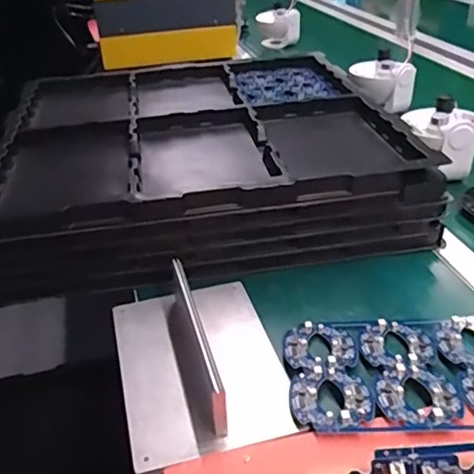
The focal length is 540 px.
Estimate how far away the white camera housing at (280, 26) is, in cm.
149.3
